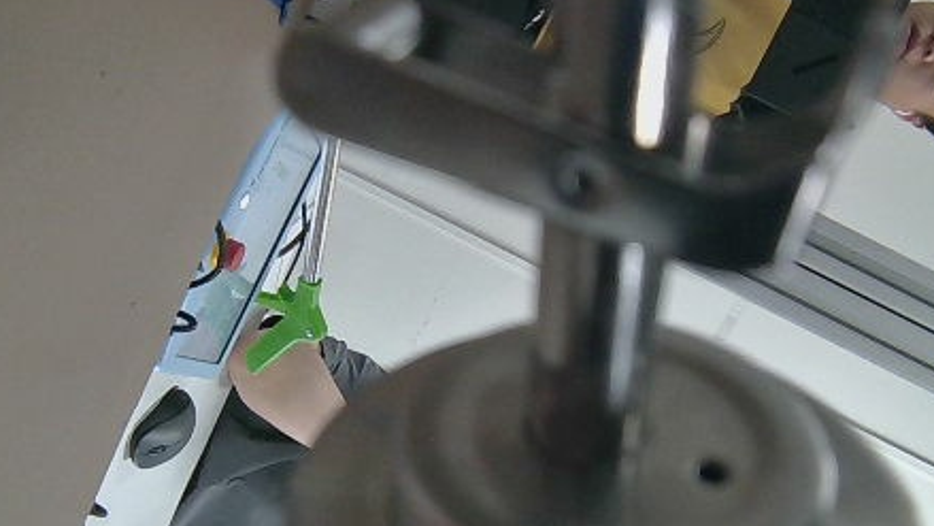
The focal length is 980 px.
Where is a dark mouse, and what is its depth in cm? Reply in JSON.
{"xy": [164, 431], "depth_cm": 104.5}
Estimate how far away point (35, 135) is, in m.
0.37
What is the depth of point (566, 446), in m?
0.13
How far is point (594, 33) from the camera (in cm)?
10.5
